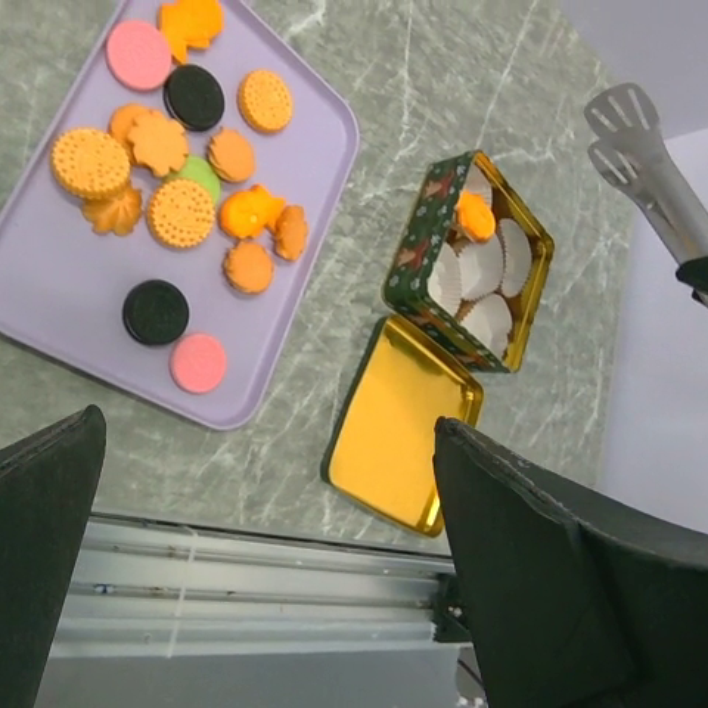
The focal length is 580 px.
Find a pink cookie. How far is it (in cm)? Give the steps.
Pixel: (136, 47)
Endpoints: (106, 56), (170, 56)
Apparent size = 170 - 106 = 64 px
True size: about 4.3 cm
Depth = focal length * true size / apparent size = 580 * 4.3 / 64 = 39.0 cm
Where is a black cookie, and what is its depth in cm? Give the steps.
Pixel: (192, 89)
Endpoints: (193, 65), (193, 130)
Apparent size = 130 - 65 = 65 px
True size: about 4.8 cm
Depth = focal length * true size / apparent size = 580 * 4.8 / 65 = 42.8 cm
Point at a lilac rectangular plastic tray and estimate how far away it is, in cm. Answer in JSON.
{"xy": [50, 283], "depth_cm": 36.9}
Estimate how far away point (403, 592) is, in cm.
57.4
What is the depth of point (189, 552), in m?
0.432
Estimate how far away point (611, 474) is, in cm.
87.1
